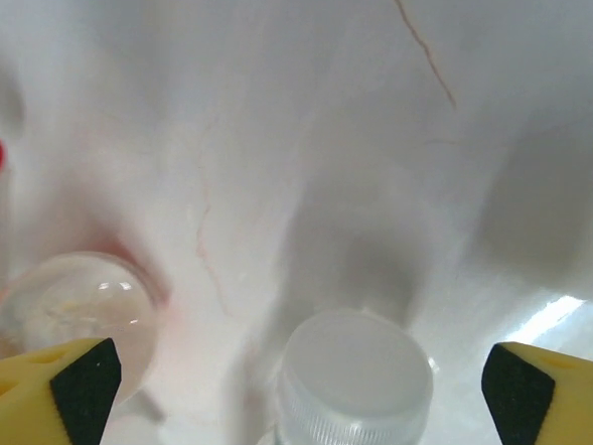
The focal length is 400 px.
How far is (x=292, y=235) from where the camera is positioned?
0.13 meters

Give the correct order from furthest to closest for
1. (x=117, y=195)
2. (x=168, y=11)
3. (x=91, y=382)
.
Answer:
(x=117, y=195)
(x=168, y=11)
(x=91, y=382)

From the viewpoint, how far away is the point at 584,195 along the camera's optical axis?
89 mm

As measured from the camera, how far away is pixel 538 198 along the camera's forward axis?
9.3 centimetres

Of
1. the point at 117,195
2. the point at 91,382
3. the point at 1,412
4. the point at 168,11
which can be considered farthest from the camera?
the point at 117,195

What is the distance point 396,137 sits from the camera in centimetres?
10.1

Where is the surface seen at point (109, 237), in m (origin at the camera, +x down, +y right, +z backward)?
(0.006, -0.081, -0.170)

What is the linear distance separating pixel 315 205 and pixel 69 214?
0.394 feet

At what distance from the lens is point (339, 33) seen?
97 mm

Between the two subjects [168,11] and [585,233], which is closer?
[585,233]

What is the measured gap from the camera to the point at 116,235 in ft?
0.55

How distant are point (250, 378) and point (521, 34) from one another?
0.499ft

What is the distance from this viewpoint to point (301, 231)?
0.13 meters

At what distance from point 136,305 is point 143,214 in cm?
3.7

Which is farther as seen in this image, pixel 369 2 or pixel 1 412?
pixel 369 2

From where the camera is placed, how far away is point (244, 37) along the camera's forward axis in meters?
0.11

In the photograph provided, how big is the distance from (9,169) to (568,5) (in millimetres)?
213

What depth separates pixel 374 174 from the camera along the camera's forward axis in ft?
0.35

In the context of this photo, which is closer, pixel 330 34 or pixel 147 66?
pixel 330 34

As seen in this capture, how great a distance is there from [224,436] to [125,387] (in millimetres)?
75

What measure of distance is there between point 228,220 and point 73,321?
6.4 cm

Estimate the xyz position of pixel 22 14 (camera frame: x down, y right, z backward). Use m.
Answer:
(-0.074, -0.097, -0.138)

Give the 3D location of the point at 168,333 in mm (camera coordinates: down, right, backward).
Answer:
(51, -58, -181)
